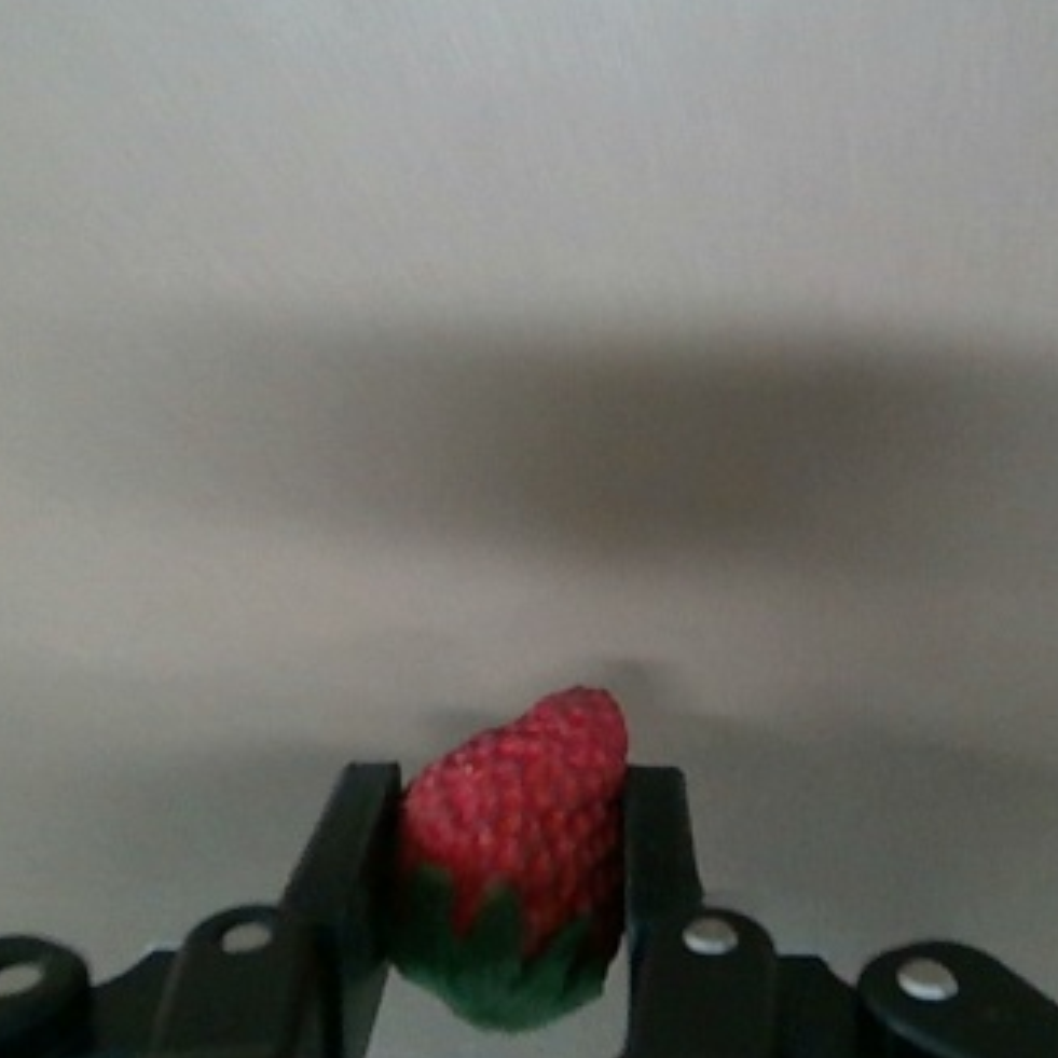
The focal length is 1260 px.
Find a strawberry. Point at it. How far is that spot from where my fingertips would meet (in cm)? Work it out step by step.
Where the fingertips would meet: pixel (507, 840), depth ≈ 16.4 cm
Strawberry: pixel (509, 859), depth ≈ 13.7 cm
Ahead = object depth − fingertip depth = 13.7 − 16.4 = -2.7 cm
Right of the fingertips ≈ 0.2 cm
Down from the fingertips ≈ -0.8 cm
Straight-line distance = √(ahead² + right² + down²) = √((-2.7)² + 0.2² + (-0.8)²) = 2.8 cm
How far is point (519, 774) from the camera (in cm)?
14.5
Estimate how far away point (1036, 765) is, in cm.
17.8
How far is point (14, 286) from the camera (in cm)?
17.2
